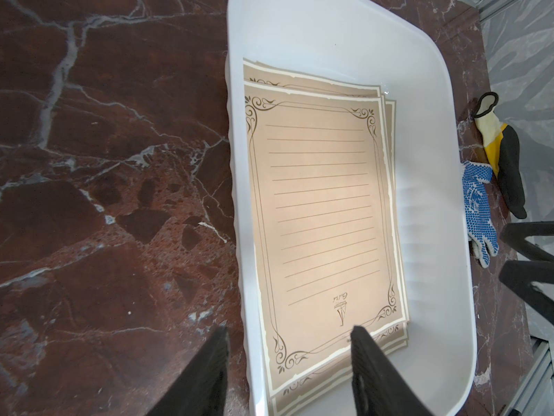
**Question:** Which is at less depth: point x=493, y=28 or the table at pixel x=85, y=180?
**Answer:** the table at pixel x=85, y=180

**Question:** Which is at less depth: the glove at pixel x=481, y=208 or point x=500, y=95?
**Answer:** the glove at pixel x=481, y=208

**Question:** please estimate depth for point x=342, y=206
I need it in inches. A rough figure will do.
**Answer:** 10 inches

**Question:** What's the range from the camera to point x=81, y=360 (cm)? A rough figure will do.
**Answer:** 16 centimeters

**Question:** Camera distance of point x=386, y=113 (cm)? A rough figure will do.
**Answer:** 29 centimeters

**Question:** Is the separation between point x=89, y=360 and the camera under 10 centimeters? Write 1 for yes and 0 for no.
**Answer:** 0

